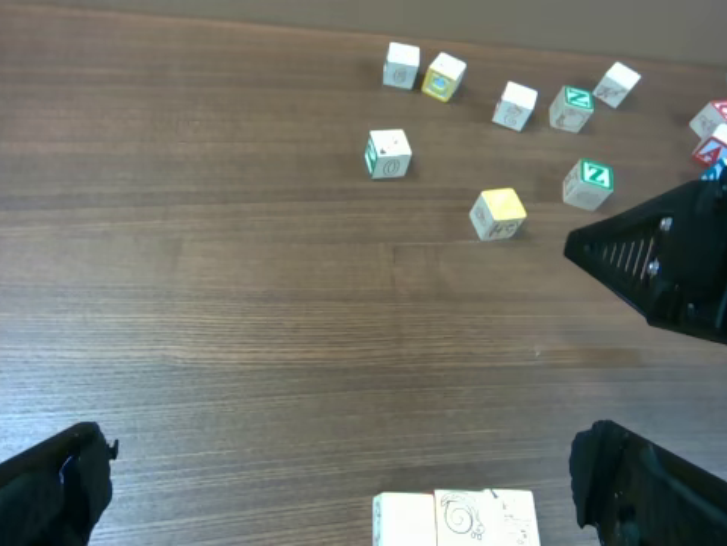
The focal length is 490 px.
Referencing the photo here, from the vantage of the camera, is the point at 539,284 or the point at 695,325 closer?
the point at 695,325

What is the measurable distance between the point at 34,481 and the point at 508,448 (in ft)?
1.008

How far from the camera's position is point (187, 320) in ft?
1.101

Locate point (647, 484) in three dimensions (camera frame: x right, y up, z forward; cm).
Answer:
(4.5, -3.3, 7.8)

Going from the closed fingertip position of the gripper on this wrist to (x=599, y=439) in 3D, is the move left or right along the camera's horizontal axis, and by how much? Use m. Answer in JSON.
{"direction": "right", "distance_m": 0.048}

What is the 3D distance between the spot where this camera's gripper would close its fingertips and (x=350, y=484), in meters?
0.227

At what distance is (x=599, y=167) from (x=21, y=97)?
50.9 centimetres

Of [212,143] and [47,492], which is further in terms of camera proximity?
[212,143]

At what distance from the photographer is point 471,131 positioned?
484 millimetres

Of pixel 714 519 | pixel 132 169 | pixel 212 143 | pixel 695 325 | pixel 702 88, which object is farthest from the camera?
pixel 702 88

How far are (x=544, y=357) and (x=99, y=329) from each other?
31.5 cm

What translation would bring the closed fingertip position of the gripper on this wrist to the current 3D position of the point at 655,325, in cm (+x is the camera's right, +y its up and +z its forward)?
(12.5, 1.2, 11.2)

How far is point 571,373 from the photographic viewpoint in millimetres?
366

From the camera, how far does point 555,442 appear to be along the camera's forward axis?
336 mm

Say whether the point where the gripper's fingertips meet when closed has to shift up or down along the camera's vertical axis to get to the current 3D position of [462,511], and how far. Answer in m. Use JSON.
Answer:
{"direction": "down", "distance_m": 0.100}

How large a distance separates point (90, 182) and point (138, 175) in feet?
0.120

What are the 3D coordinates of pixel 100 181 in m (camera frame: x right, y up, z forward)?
(-0.209, 0.073, 0.382)

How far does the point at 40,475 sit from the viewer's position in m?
0.073

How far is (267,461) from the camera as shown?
0.980 ft

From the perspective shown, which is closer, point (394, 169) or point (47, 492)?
point (47, 492)

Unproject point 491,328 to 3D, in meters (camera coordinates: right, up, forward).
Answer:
(0.096, -0.042, 0.374)

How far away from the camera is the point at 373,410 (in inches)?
12.84

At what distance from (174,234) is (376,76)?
268 millimetres

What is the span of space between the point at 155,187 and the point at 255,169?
0.268 ft

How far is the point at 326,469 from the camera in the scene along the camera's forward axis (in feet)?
0.993

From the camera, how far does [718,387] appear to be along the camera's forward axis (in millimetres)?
381

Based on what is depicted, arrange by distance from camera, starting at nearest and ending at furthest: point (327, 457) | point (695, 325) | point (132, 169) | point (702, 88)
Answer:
point (695, 325)
point (327, 457)
point (132, 169)
point (702, 88)
